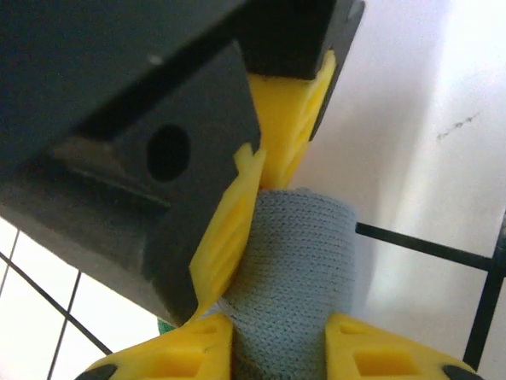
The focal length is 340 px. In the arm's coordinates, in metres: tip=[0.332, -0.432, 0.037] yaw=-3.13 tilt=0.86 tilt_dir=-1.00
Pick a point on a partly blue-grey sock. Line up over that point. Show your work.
Partly blue-grey sock: at (294, 277)
Going straight down, the gripper lands at: (276, 329)
Offset right in the picture ≈ 0.014 m
Offset up in the picture ≈ 0.014 m
Picture right, in the arm's axes = (cos(yaw), sin(yaw)) = (cos(-3.13), sin(-3.13)) = (-1.000, -0.012)
Picture up, in the arm's axes = (-sin(yaw), cos(yaw)) = (0.012, -1.000)
Move = offset right × picture right + offset up × picture up = 0.014 × (-1.000, -0.012) + 0.014 × (0.012, -1.000) = (-0.014, -0.014) m
Target = tip + move = (0.332, -0.432) + (-0.014, -0.014) = (0.318, -0.446) m
Length of the move = √((-0.014)² + (-0.014)²) = 0.01980 m
Lined up to begin with (within 0.02 m)? 0.01980 < 0.02, so yes
